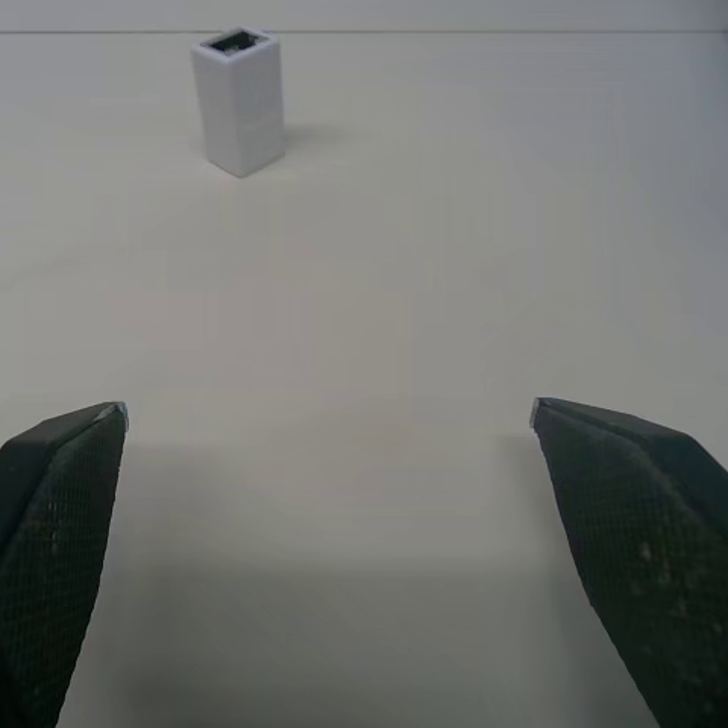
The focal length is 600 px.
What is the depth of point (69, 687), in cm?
7.3
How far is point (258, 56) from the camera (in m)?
0.153
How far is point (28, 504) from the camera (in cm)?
6.5
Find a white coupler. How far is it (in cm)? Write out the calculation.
Location: (241, 105)
Edge pixels: (198, 105), (283, 98)
Size in the image = sqrt((283 - 198)^2 + (105 - 98)^2) = 85 px
Real size ≈ 2.4 cm
Distance from the camera = focal length * real size / size in the image = 600 * 2.4 / 85 = 16.9 cm
